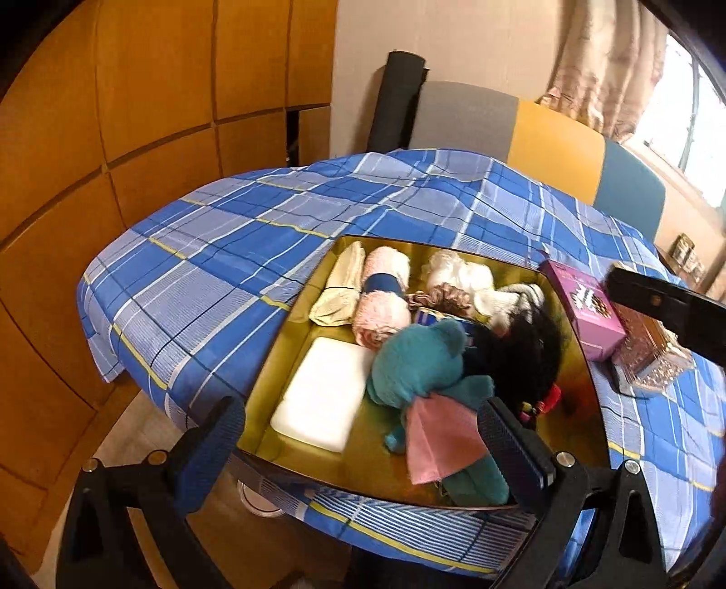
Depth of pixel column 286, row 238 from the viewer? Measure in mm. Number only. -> 425
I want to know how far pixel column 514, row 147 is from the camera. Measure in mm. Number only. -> 772
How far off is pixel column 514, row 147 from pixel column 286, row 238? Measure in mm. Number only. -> 917
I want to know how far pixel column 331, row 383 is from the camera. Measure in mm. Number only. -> 223
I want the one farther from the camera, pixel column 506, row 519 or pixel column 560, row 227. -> pixel column 560, row 227
